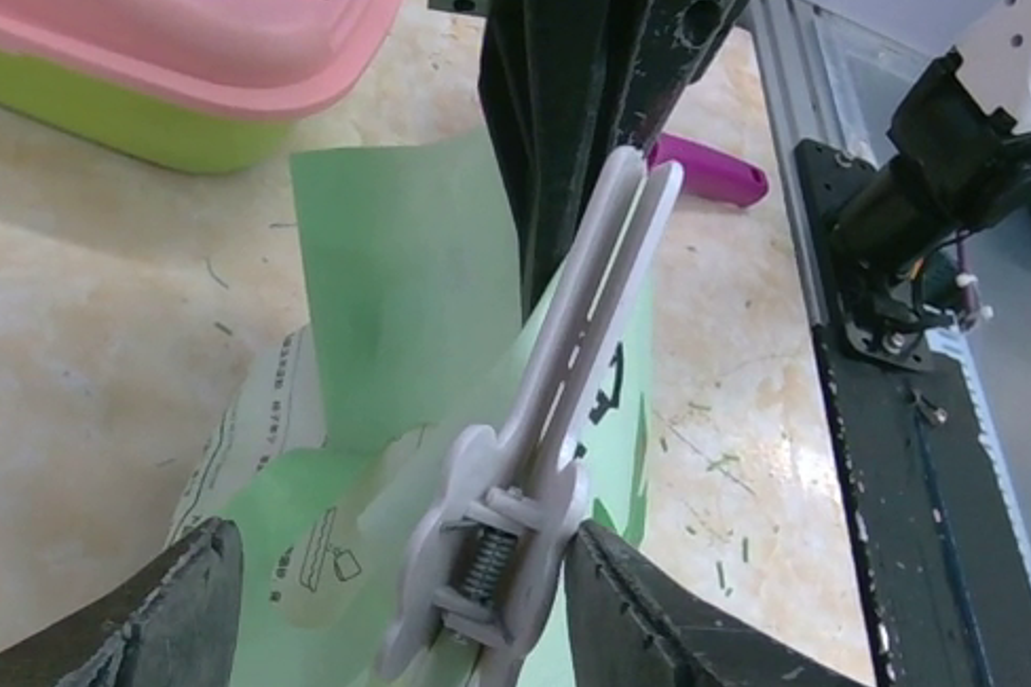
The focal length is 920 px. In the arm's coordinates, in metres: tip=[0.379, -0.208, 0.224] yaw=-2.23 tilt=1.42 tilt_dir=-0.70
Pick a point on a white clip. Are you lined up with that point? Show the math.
White clip: at (527, 491)
Where the gripper would land if lowered straight down: (401, 543)
Error right in the picture ≈ 0.019 m
Error up in the picture ≈ 0.008 m
Picture right, in the arm's axes = (cos(yaw), sin(yaw)) = (cos(-2.23), sin(-2.23)) = (-0.612, -0.790)
Picture up, in the arm's axes = (-sin(yaw), cos(yaw)) = (0.790, -0.612)
Move = error right × picture right + error up × picture up = 0.019 × (-0.612, -0.790) + 0.008 × (0.790, -0.612) = (-0.005, -0.020) m
New position = tip + move = (0.379, -0.208) + (-0.005, -0.020) = (0.374, -0.228) m
Length of the move = √((-0.005)² + (-0.020)²) = 0.021 m
Lined up (within 0.02 m)? 0.021 ≥ 0.02, so no
